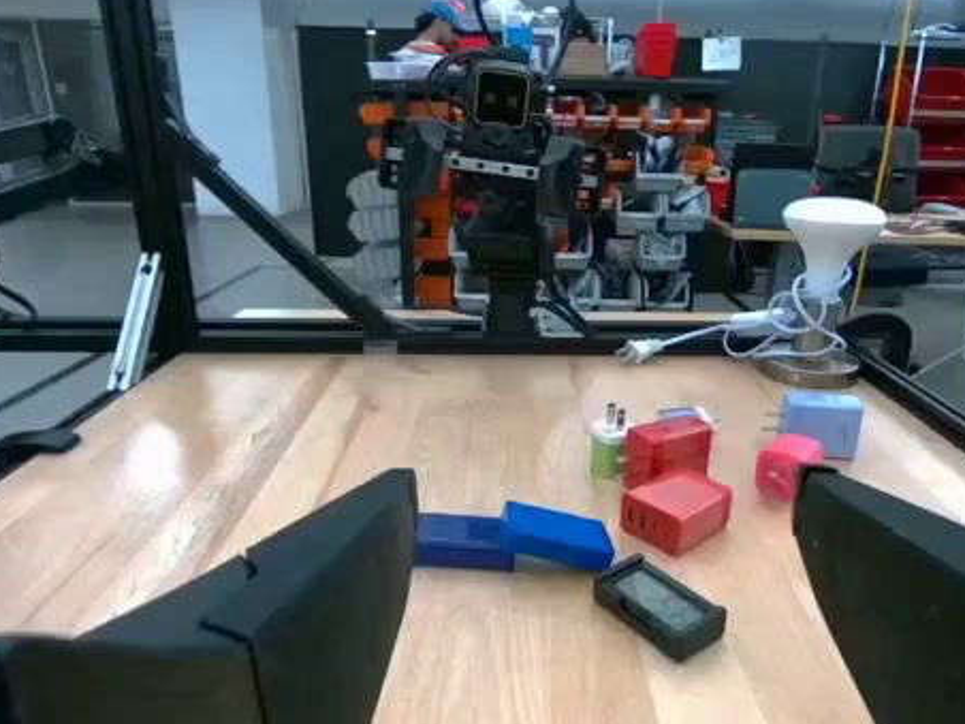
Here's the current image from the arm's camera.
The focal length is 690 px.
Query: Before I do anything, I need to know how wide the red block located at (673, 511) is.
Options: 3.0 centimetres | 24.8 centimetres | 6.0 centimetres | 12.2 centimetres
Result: 6.0 centimetres
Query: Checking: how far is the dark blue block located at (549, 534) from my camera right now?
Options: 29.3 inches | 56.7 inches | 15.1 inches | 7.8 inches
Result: 15.1 inches
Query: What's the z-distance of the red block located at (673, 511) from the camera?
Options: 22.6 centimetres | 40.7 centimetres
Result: 40.7 centimetres
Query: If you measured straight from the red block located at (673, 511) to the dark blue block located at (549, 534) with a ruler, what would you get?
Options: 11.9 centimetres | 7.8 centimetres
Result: 7.8 centimetres
